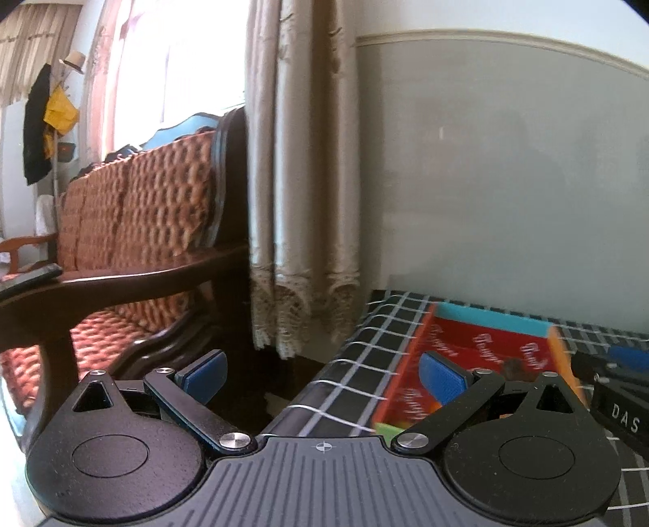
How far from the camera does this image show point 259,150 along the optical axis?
488 mm

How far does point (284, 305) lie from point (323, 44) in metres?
0.515

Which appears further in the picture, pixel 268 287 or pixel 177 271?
pixel 268 287

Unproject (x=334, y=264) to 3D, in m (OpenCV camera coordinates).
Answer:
(0.018, -0.033, 0.586)

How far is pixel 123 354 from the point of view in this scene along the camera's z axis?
462 mm

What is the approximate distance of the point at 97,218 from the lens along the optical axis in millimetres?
893

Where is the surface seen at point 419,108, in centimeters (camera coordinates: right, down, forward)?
(18.1, -33.3, 49.6)

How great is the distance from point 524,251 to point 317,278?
413 millimetres

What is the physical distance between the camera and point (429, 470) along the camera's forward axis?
5.0cm

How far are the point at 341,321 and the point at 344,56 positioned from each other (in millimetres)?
521

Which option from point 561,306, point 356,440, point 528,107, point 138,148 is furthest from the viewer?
point 138,148

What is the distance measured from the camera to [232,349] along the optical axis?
0.641 metres

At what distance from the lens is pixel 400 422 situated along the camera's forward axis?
24.3 cm

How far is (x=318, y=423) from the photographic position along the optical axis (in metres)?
0.245

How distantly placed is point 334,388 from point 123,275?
13.07 inches

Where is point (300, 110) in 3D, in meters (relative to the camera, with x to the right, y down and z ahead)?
(-0.043, -0.294, 0.462)

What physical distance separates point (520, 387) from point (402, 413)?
0.630 feet

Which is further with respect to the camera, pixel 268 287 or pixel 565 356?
pixel 268 287

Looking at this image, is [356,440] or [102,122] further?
[102,122]

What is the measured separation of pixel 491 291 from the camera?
51.7 cm

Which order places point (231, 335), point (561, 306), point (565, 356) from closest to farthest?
point (565, 356) < point (561, 306) < point (231, 335)

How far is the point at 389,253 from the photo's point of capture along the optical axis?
60.0 cm

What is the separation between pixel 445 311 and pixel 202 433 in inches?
13.89
